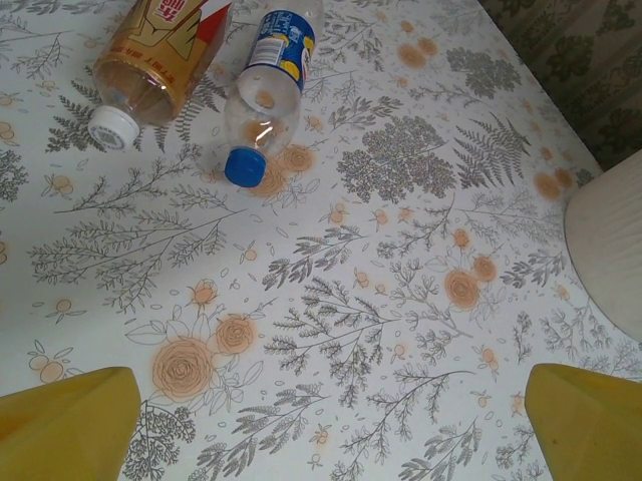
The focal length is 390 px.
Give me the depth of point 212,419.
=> 263 mm, roughly.
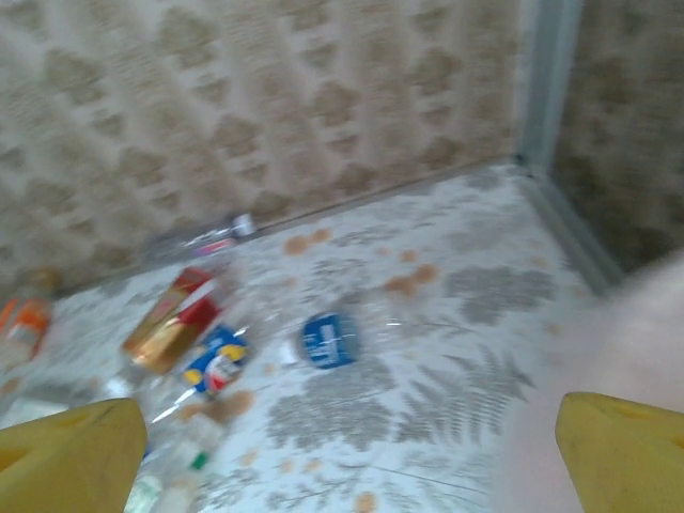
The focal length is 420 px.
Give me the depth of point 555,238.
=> 543 mm, roughly.
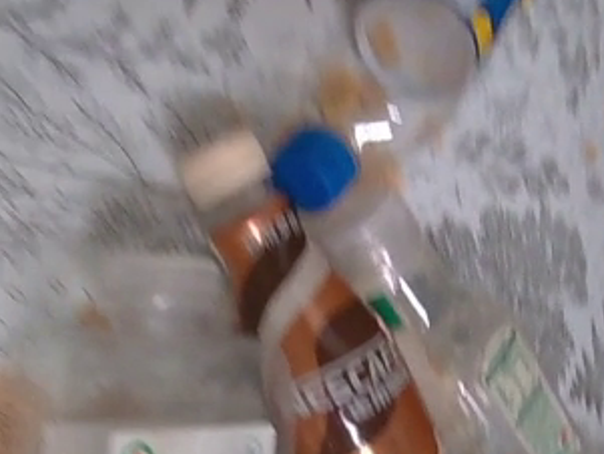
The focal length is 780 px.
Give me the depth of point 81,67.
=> 280 mm, roughly.
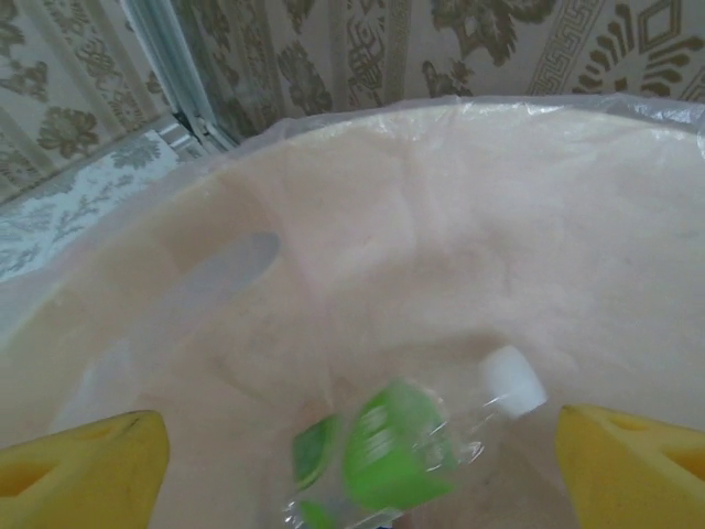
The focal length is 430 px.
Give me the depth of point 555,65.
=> 173 mm, roughly.
